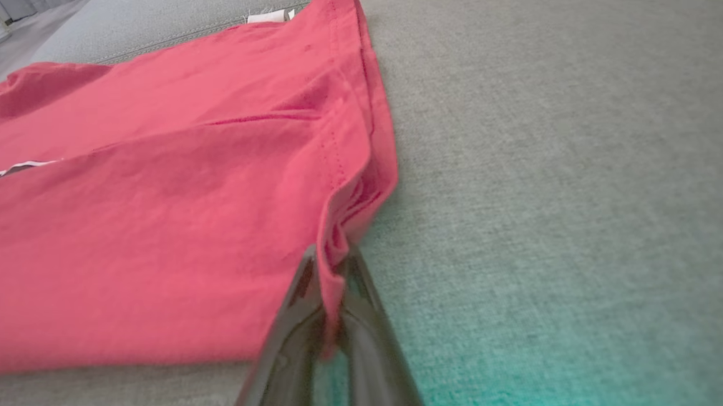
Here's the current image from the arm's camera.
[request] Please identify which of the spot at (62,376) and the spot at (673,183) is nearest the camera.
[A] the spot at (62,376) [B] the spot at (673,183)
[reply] A
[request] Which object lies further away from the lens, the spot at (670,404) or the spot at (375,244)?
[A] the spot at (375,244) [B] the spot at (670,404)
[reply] A
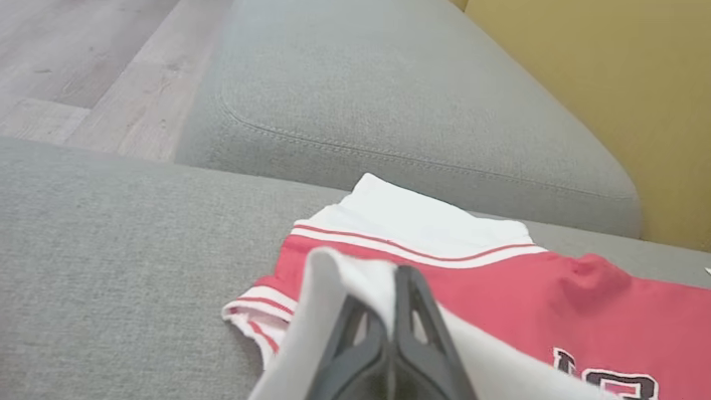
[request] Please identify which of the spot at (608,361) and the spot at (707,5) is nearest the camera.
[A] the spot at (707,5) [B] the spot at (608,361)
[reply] B
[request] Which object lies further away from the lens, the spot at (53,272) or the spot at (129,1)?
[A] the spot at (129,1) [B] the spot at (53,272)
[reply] A
